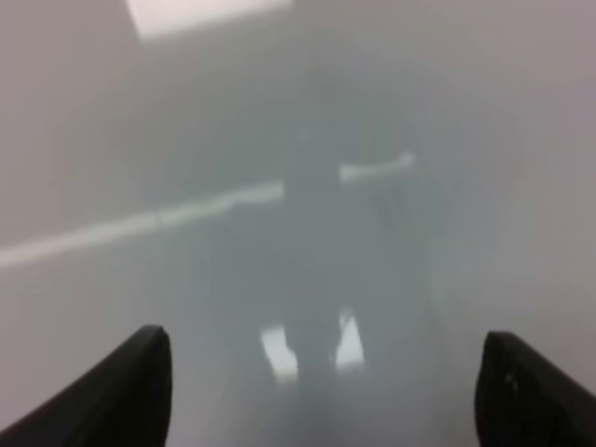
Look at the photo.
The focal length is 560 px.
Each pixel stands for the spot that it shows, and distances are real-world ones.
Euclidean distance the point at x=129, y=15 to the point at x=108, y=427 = 168 mm.
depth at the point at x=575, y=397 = 93 mm.
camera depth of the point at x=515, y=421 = 103 mm.
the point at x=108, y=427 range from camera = 90 mm.
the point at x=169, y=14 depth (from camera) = 212 mm.
